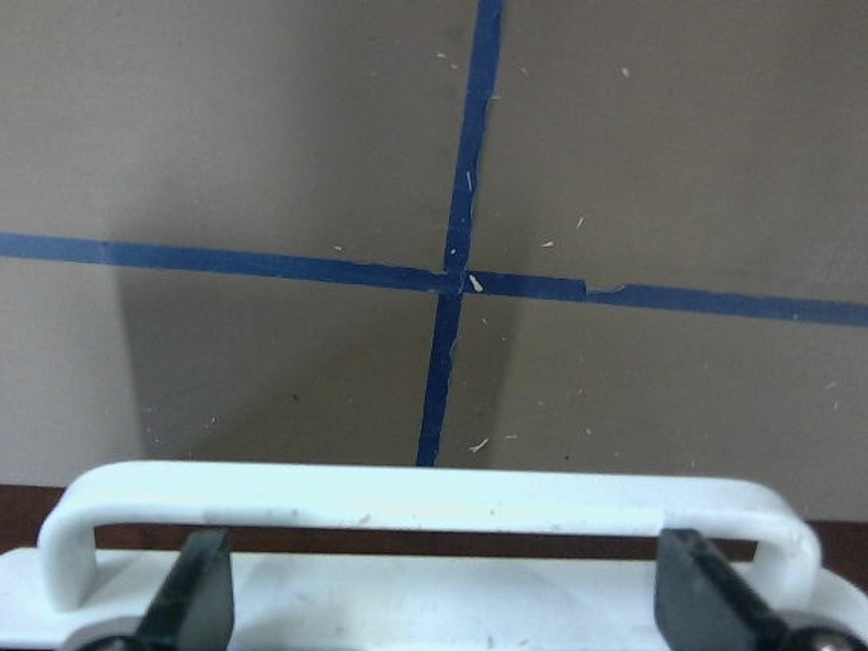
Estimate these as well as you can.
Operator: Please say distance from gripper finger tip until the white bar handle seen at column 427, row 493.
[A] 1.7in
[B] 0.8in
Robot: B
